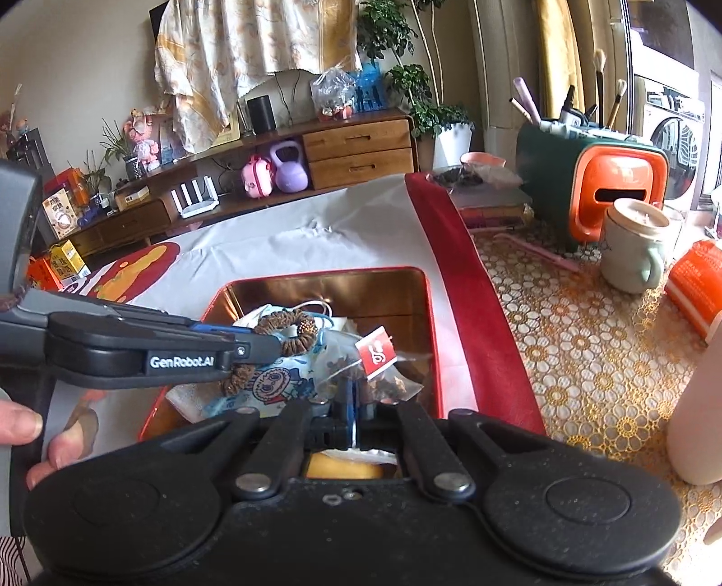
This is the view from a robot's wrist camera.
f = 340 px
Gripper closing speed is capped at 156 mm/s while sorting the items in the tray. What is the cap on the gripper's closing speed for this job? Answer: 156 mm/s
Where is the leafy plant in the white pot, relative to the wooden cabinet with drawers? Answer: Next to it, on the right
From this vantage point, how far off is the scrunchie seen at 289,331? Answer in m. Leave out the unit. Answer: 0.231
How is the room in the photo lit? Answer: It is lit fairly brightly, with stronger light coming from the right side.
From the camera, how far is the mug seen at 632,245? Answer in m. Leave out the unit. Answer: 0.241
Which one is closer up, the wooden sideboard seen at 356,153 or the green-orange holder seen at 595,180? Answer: green-orange holder
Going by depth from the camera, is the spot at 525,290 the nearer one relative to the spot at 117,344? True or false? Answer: false
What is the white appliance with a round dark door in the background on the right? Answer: It looks like a front-loading washing machine.
